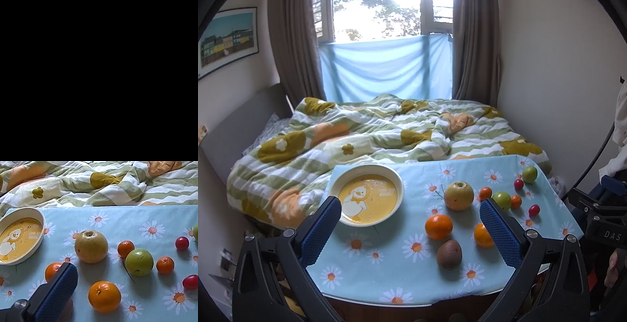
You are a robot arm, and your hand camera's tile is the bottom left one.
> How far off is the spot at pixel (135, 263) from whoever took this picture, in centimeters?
33.5
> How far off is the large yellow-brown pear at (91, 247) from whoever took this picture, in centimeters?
36.8
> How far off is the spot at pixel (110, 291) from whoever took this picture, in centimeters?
30.6
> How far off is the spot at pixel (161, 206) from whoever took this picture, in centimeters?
47.9
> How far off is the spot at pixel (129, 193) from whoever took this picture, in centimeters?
75.4
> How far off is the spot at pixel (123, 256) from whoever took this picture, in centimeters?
38.1
